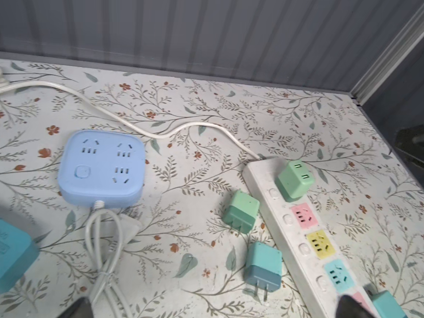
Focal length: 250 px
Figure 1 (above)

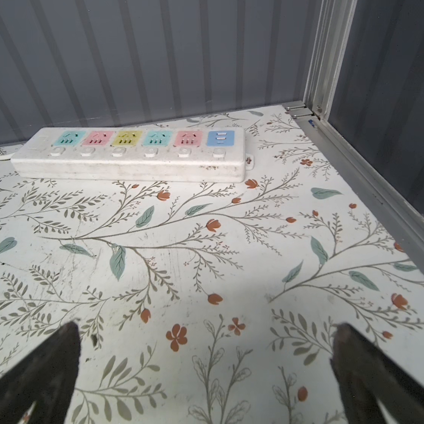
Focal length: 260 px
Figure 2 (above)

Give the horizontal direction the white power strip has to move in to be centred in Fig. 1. left
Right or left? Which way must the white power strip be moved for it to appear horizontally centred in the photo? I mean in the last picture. right
